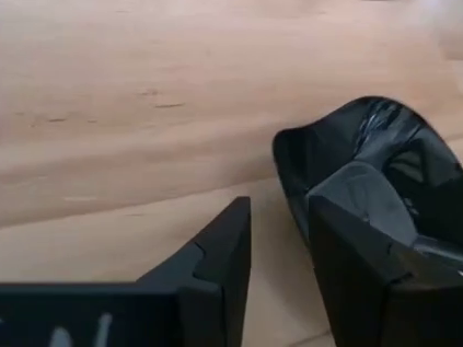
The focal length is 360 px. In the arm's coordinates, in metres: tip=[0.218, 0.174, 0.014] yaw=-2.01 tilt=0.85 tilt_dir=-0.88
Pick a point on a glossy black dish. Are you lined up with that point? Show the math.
Glossy black dish: pixel (390, 173)
Spot straight below the gripper: (250, 229)
Error right in the image ~ 0.053 m
Error up in the image ~ 0.023 m
Image right, in the arm's axes = (cos(yaw), sin(yaw)) = (cos(-2.01), sin(-2.01)) = (-0.425, -0.905)
Image up, in the arm's axes = (-sin(yaw), cos(yaw)) = (0.905, -0.425)
Move = error right * image right + error up * image up = 0.053 * (-0.425, -0.905) + 0.023 * (0.905, -0.425) = (-0.002, -0.058) m
Target = tip + move = (0.218, 0.174) + (-0.002, -0.058) = (0.216, 0.116) m
Length of the move = sqrt((-0.002)**2 + (-0.058)**2) = 0.058 m
Lined up (within 0.02 m)? 0.058 >= 0.02, so no
